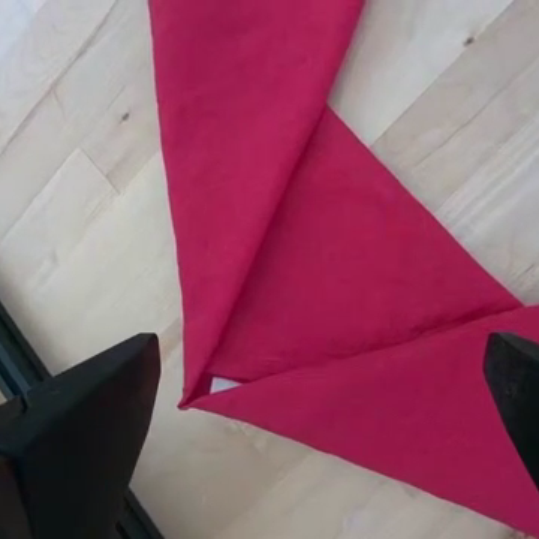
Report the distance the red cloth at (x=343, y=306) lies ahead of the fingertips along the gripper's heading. 12.9 cm.
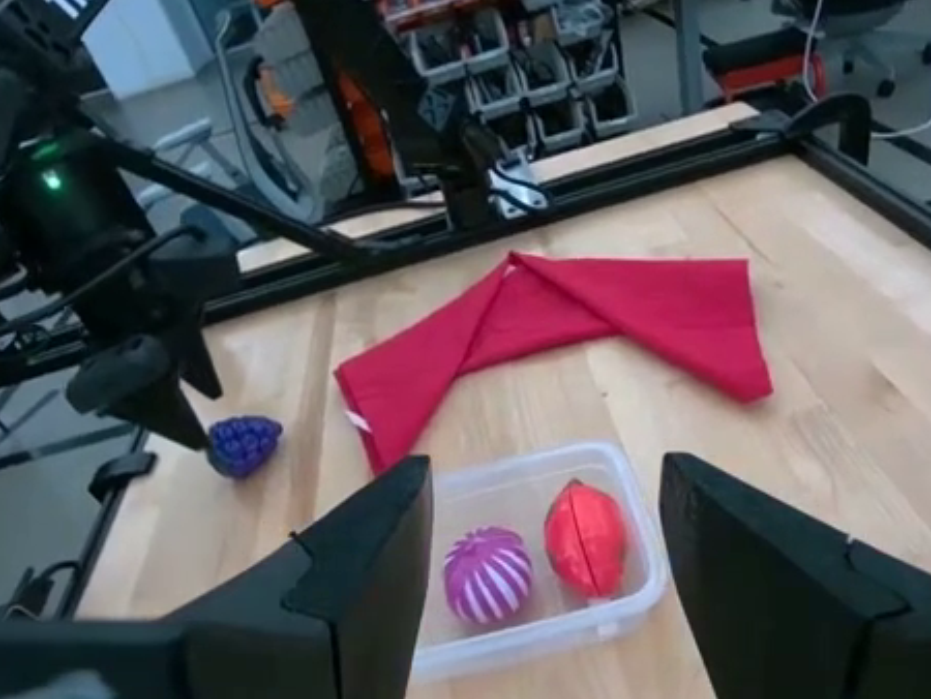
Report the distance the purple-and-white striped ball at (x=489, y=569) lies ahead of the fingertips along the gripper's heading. 21.1 cm.
